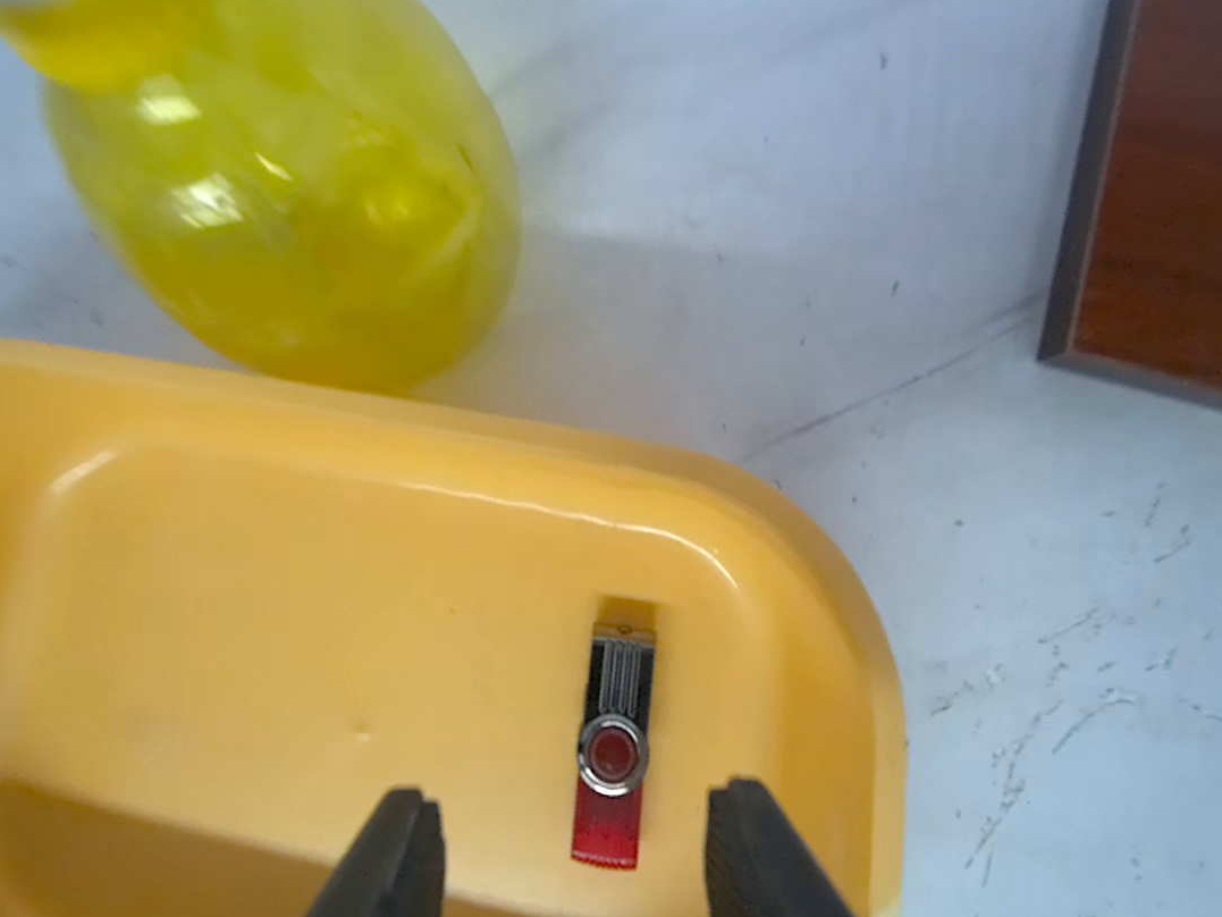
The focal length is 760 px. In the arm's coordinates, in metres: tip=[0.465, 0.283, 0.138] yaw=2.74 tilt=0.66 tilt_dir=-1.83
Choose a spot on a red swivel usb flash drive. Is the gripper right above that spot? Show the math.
Red swivel usb flash drive: at (615, 746)
Spot straight below the gripper: (615, 684)
Offset right in the image ≈ 0.000 m
Offset up in the image ≈ -0.014 m
Image right, in the arm's axes = (cos(yaw), sin(yaw)) = (cos(2.74), sin(2.74)) = (-0.920, 0.391)
Image up, in the arm's axes = (-sin(yaw), cos(yaw)) = (-0.391, -0.920)
Move = offset right × image right + offset up × image up = 0.000 × (-0.920, 0.391) + (-0.014) × (-0.391, -0.920) = (0.005, 0.013) m
Target = tip + move = (0.465, 0.283) + (0.005, 0.013) = (0.470, 0.296) m
Length of the move = √(0.005² + 0.013²) = 0.014 m
Lined up (within 0.02 m)? 0.014 < 0.02, so yes
